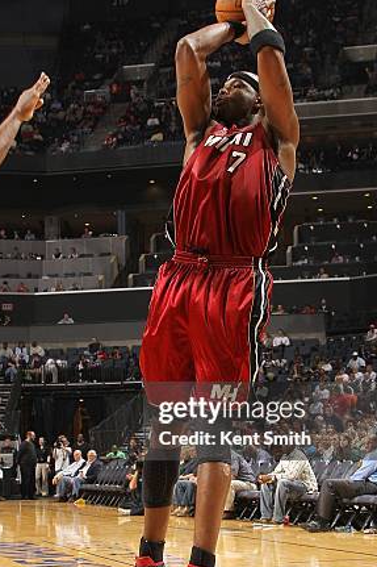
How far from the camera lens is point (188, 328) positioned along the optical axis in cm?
408

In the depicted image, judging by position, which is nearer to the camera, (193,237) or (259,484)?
(193,237)

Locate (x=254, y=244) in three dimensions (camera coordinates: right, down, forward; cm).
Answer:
(26, -16, 417)

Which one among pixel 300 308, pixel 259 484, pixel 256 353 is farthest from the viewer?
pixel 300 308

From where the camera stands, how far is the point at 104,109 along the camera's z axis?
41.5m

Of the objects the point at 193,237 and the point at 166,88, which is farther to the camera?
the point at 166,88

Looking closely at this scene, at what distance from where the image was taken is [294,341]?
1195 inches

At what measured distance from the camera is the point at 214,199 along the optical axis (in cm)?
411

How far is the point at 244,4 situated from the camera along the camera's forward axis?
4227 mm

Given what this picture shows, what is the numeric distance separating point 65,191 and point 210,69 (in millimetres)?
7299

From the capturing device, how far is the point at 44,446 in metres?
26.9

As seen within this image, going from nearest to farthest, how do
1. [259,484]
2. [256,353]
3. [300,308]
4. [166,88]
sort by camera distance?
[256,353] → [259,484] → [300,308] → [166,88]

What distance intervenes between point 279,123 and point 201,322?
870mm

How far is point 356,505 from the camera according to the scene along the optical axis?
43.5 feet

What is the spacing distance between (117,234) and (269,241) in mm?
34661

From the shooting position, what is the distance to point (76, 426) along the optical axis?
3118cm

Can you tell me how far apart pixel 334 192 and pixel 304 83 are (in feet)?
16.4

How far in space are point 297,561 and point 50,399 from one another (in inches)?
852

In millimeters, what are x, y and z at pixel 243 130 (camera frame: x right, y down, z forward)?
(225, -621, 4272)

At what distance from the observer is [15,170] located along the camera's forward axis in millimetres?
38492

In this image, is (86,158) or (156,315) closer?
(156,315)

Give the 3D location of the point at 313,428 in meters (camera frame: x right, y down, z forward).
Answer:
(1.78, 2.06, 14.90)

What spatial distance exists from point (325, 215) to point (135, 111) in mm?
8214
